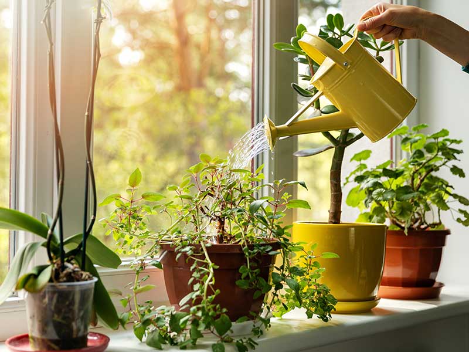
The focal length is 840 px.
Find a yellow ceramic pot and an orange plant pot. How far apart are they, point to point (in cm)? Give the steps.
Yellow ceramic pot: pixel (352, 260), depth ≈ 144.5 cm
Orange plant pot: pixel (412, 263), depth ≈ 163.6 cm
Difference in the image plane ≈ 14.6 cm
Depth difference = 163.6 − 144.5 = 19.1 cm
Distance = √(difference in the image plane² + depth difference²) = √(14.6² + 19.1²) = 24.0 cm
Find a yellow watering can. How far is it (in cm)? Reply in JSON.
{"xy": [349, 92], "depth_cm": 129.6}
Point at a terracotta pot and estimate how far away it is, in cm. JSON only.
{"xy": [222, 277], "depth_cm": 126.5}
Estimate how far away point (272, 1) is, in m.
1.61
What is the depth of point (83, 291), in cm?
111.7
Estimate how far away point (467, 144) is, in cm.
185.7
